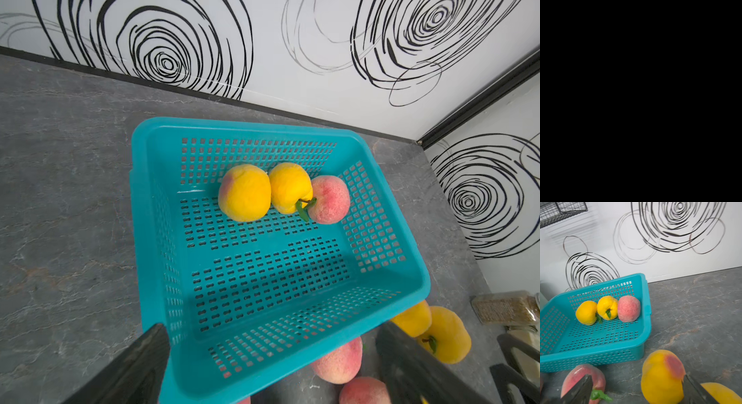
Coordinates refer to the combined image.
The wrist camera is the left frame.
the teal basket at (402, 266)–the spot at pixel (142, 352) distance:
35.8cm
the teal basket at (402, 266) depth (from camera):
33.7cm
real distance the spot at pixel (389, 79) to the spot at pixel (272, 228):
44.4cm
the spot at pixel (389, 79) depth beyond the spot at pixel (320, 167):
10.8cm
larger camera distance the spot at pixel (338, 94) or the spot at pixel (323, 368):
the spot at pixel (338, 94)
